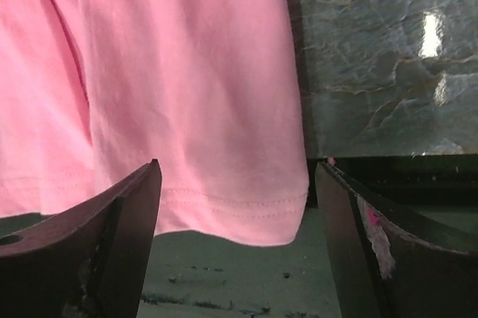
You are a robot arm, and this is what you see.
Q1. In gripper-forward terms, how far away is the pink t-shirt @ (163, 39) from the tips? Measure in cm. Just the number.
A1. 4.5

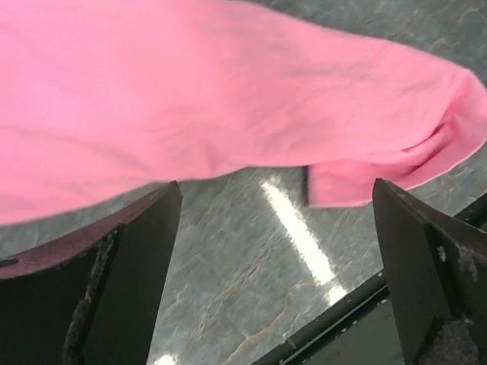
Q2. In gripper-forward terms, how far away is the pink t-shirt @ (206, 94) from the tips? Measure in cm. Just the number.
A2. 15.3

